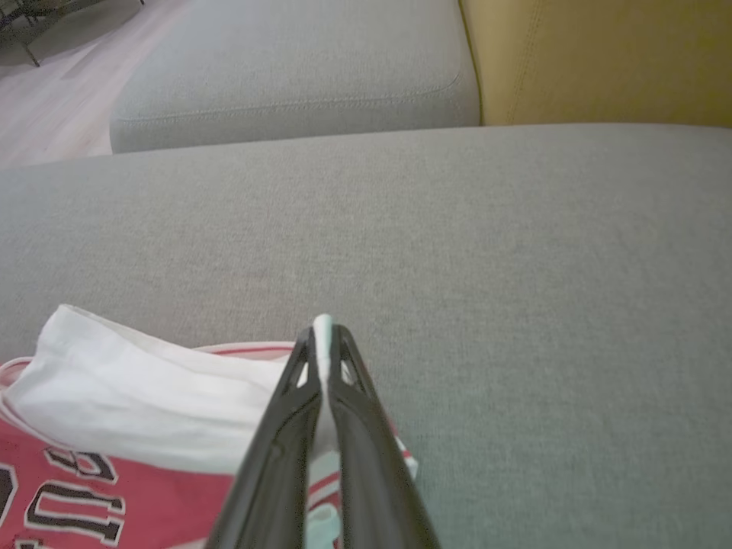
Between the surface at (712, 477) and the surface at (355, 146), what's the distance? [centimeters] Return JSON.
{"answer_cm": 33.0}
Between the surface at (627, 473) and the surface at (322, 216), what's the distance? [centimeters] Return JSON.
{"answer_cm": 23.9}
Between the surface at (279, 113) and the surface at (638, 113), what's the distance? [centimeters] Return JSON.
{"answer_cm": 43.2}
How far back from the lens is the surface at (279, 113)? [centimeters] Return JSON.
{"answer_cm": 51.4}
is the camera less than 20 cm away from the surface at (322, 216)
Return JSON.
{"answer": false}
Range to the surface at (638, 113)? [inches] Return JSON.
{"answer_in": 18.0}
